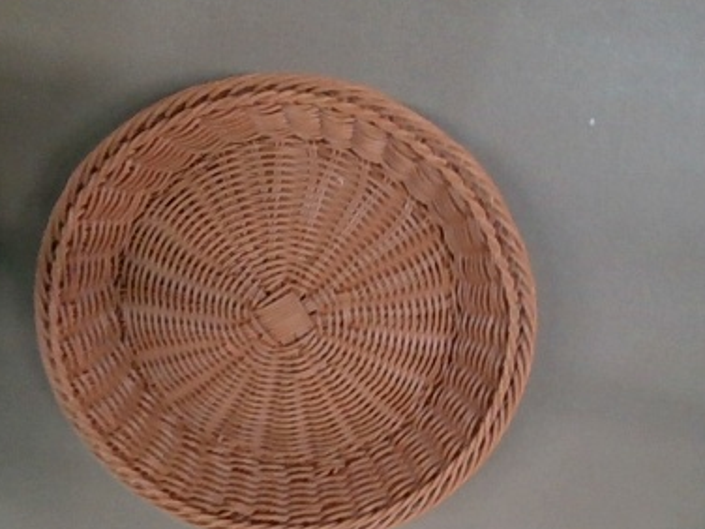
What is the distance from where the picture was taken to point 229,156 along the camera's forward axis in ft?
1.440

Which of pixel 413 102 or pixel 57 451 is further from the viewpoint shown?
pixel 57 451

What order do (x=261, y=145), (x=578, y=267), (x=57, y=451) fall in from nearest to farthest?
(x=261, y=145) → (x=578, y=267) → (x=57, y=451)

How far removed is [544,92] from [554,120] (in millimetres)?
17

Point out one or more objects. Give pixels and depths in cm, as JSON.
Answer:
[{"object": "reddish-brown wicker basket", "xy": [285, 310], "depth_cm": 46.0}]

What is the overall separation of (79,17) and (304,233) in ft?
0.600

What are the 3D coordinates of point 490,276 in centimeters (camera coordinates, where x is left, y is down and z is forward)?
(-7.8, 0.8, 42.5)

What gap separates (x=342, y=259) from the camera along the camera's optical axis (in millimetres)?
455

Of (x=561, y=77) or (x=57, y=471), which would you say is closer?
(x=561, y=77)

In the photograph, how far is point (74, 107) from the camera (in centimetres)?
44.6

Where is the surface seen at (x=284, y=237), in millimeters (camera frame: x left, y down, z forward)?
(43, -16, 452)

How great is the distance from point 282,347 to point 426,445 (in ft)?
0.369

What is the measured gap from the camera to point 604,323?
479 millimetres

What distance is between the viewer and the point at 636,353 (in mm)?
485

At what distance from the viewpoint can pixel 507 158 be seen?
45.3 centimetres

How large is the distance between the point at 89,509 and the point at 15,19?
1.125 ft

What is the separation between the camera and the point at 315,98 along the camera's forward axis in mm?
388

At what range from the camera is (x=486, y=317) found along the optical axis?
17.32 inches
